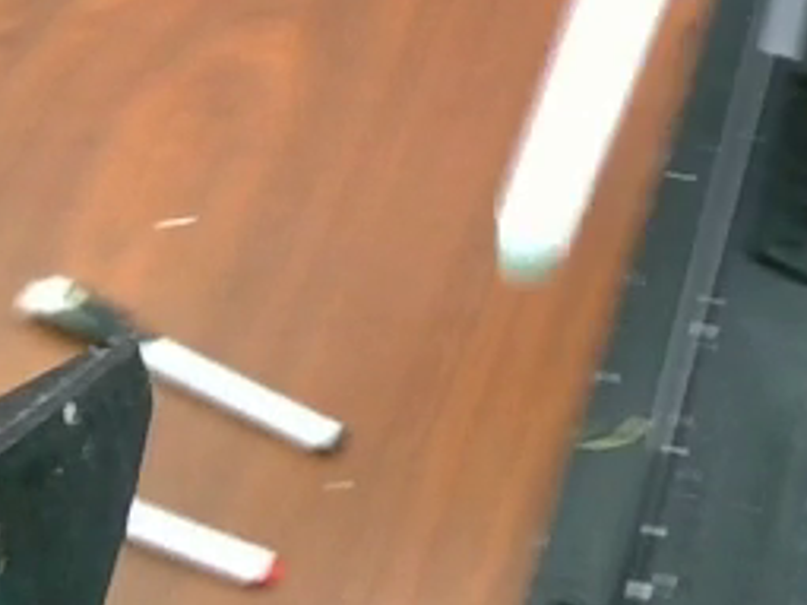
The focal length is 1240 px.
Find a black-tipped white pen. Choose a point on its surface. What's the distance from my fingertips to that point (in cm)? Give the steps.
Where the fingertips would meet: at (496, 382), depth ≈ 14.8 cm
Black-tipped white pen: at (55, 302), depth ≈ 39.5 cm
Ahead = object depth − fingertip depth = 39.5 − 14.8 = 24.7 cm
Right of the fingertips ≈ -15.6 cm
Down from the fingertips ≈ 1.6 cm
Straight-line distance = √(ahead² + right² + down²) = √(24.7² + (-15.6)² + 1.6²) = 29.3 cm
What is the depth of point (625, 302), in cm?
49.8
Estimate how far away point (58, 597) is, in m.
0.121
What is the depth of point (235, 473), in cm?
39.6
